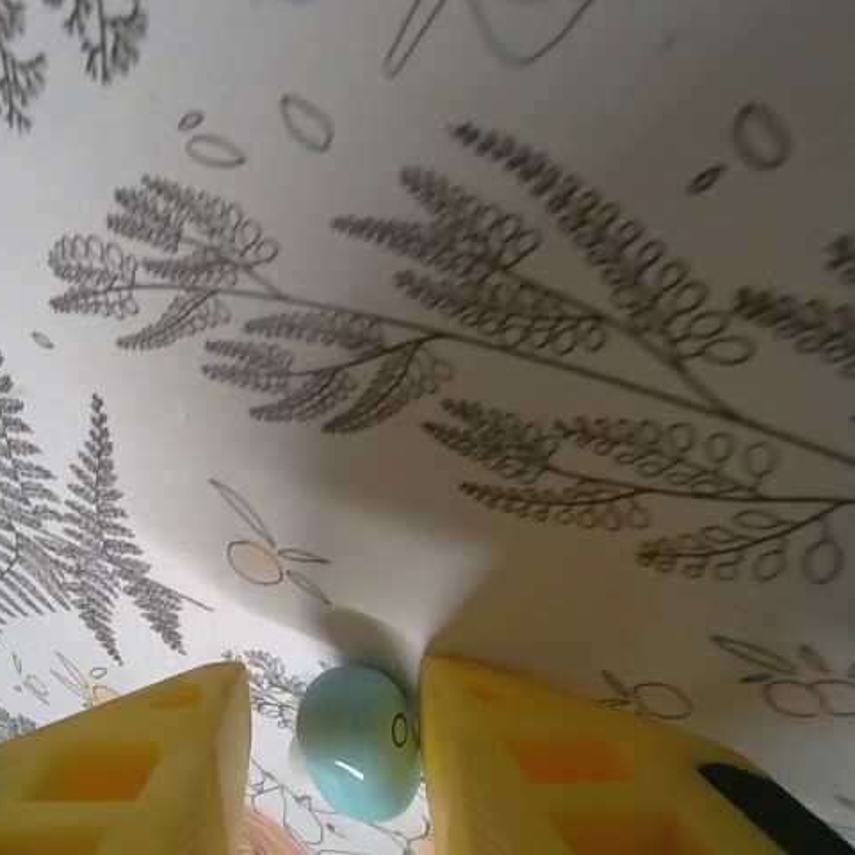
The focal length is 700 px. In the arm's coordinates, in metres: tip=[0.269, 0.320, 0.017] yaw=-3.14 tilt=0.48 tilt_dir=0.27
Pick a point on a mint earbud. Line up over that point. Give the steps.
Mint earbud: at (358, 740)
Going straight down, the gripper lands at: (334, 691)
Gap right in the image ~ 0.005 m
Gap up in the image ~ -0.003 m
Image right, in the arm's axes = (cos(yaw), sin(yaw)) = (cos(-3.14), sin(-3.14)) = (-1.000, -0.002)
Image up, in the arm's axes = (-sin(yaw), cos(yaw)) = (0.002, -1.000)
Move = gap right * image right + gap up * image up = 0.005 * (-1.000, -0.002) + (-0.003) * (0.002, -1.000) = (-0.005, 0.003) m
New position = tip + move = (0.269, 0.320) + (-0.005, 0.003) = (0.264, 0.323) m
Length of the move = sqrt((-0.005)**2 + 0.003**2) = 0.006 m
Already lined up (within 0.02 m)? 0.006 < 0.02, so yes
